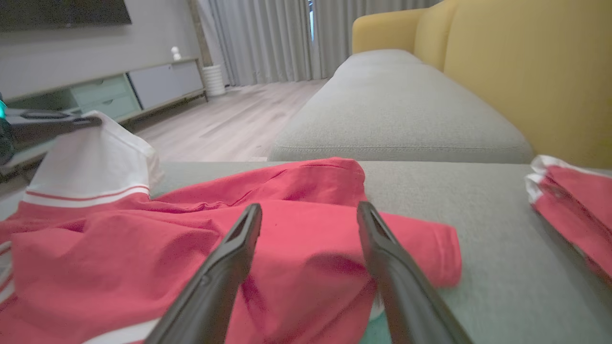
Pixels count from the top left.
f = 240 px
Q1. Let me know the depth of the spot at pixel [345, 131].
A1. about 51.6 cm

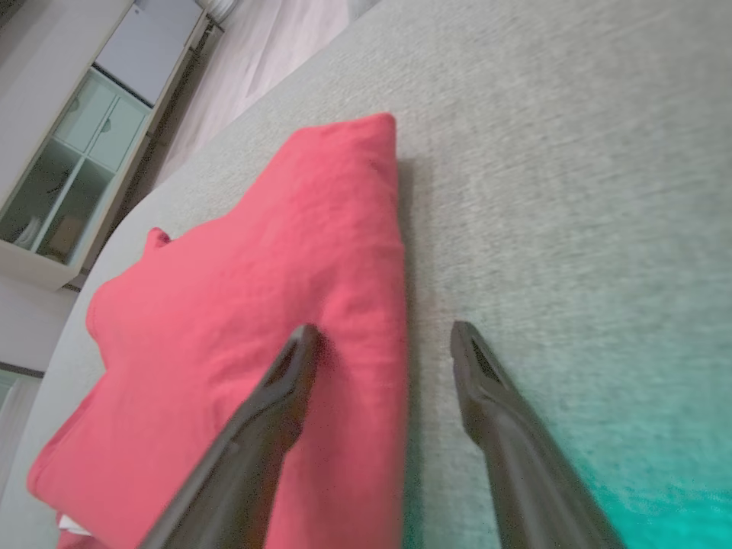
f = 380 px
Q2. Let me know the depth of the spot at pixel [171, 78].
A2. about 225.7 cm

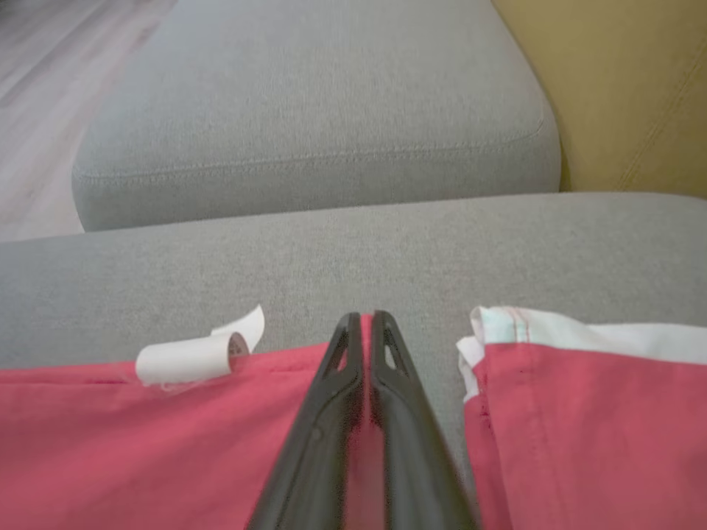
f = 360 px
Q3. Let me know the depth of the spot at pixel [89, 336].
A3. about 20.4 cm

